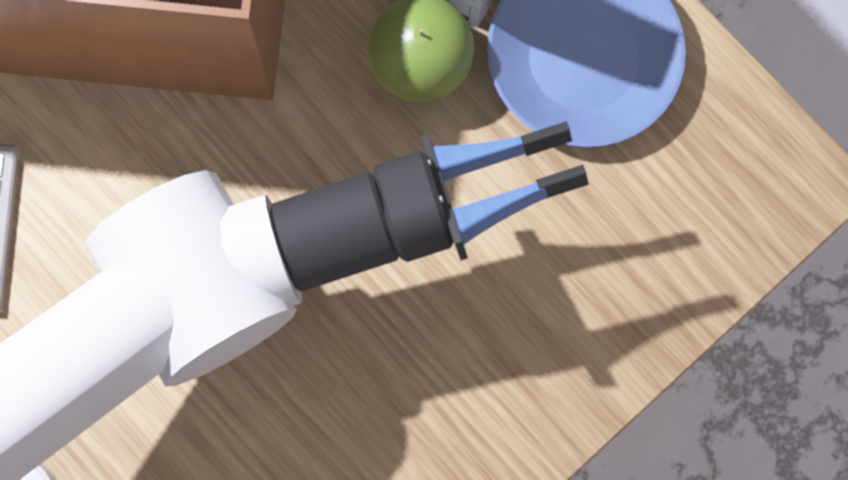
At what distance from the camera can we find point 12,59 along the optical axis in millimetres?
1362

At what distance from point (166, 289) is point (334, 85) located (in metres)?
0.270

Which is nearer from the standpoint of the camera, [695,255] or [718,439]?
[695,255]

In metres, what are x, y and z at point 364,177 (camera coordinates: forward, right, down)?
(1.248, -0.042, -0.044)

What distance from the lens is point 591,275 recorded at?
1.384m

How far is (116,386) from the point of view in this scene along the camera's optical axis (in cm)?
119.6

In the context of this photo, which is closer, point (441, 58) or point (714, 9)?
point (441, 58)

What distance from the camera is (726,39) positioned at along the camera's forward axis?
1.418m

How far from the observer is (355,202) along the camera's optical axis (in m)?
1.233

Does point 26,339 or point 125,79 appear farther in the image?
point 125,79

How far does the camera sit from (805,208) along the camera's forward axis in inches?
54.89

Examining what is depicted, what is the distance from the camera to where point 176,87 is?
1396 mm

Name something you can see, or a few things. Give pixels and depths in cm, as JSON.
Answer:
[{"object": "plate", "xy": [587, 64], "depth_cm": 140.9}]

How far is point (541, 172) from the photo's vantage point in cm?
139.8

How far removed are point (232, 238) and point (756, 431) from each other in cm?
116.4

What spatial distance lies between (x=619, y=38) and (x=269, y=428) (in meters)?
0.414

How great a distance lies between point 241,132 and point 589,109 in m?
0.276

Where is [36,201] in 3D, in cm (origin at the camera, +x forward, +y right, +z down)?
(139.0, -30.4, -3.0)
